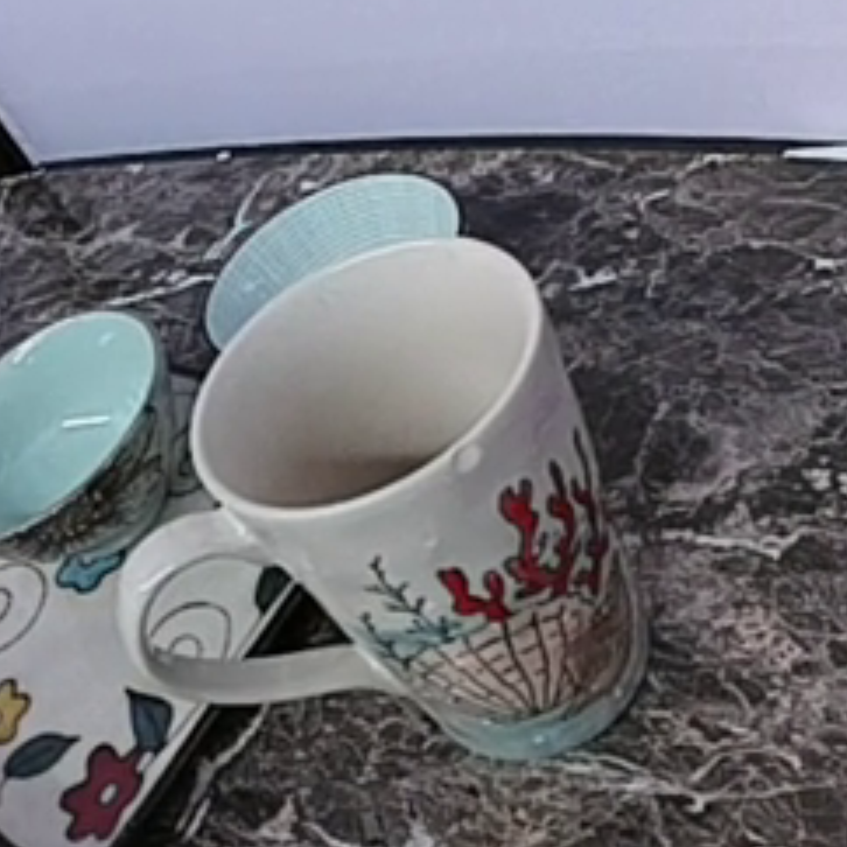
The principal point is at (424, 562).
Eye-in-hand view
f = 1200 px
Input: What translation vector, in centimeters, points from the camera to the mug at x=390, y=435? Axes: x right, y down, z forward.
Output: -0.9, -3.7, 34.5
